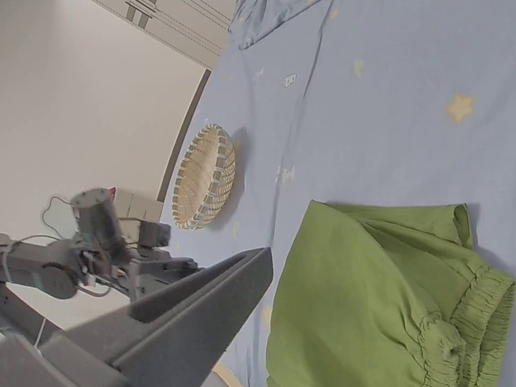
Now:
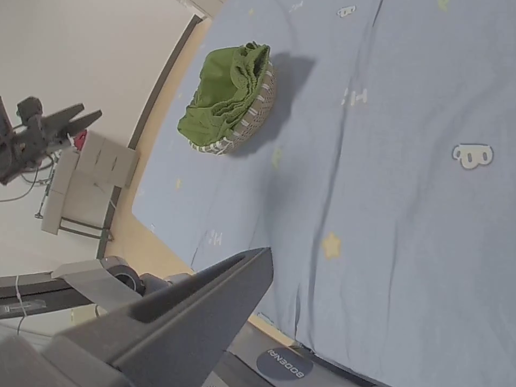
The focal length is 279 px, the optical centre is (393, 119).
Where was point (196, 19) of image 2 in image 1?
[208, 72]
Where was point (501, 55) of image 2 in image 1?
[398, 127]
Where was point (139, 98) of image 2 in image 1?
[162, 153]
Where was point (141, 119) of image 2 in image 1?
[166, 173]
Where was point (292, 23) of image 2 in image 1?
[252, 93]
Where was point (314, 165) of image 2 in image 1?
[257, 240]
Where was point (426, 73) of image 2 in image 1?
[337, 150]
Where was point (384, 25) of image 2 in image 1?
[312, 96]
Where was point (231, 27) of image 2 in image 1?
[215, 94]
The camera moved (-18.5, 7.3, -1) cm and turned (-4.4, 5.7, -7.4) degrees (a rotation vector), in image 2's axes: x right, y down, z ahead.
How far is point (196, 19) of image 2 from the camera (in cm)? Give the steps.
Match in image 1: (208, 72)
Lens distortion: too large to triangulate
Depth by eye ≈ 319.9 cm
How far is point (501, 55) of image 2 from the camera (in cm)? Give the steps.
Match in image 1: (398, 127)
Lens distortion: too large to triangulate
Depth by eye ≈ 38.2 cm
